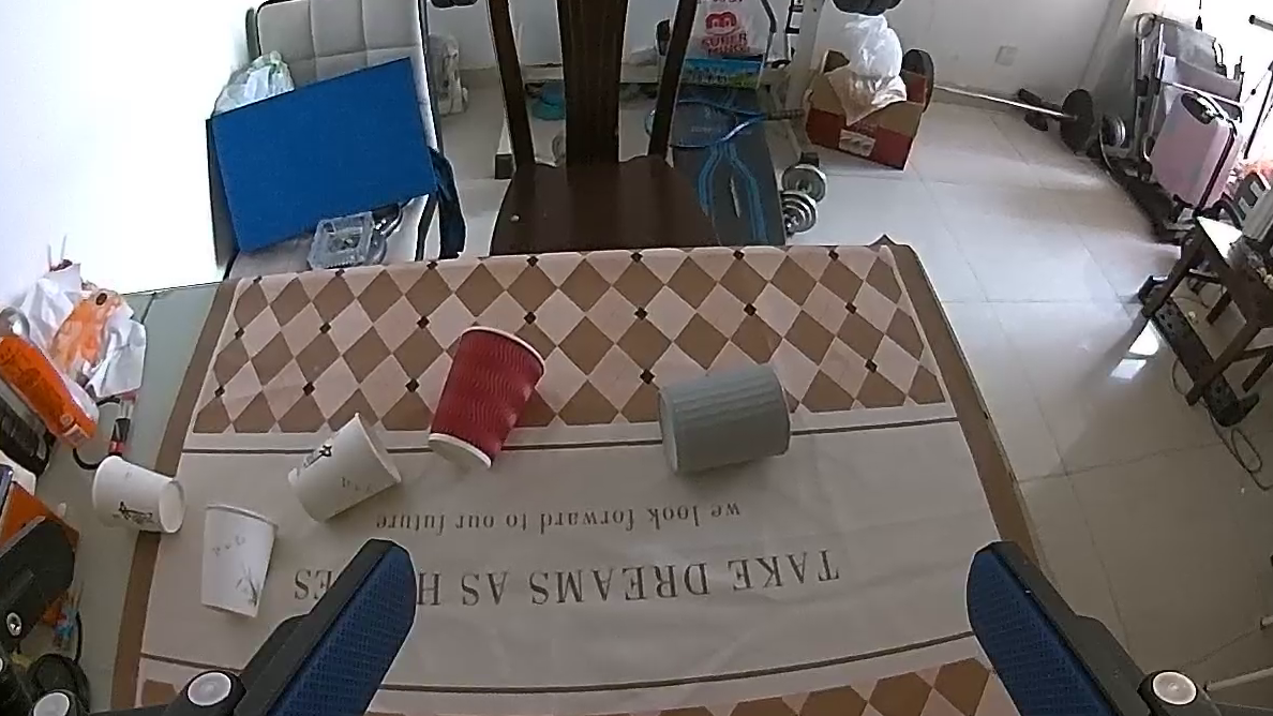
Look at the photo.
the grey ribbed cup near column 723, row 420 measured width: 11 centimetres
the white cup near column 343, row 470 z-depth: 51 centimetres
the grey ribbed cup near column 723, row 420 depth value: 56 centimetres
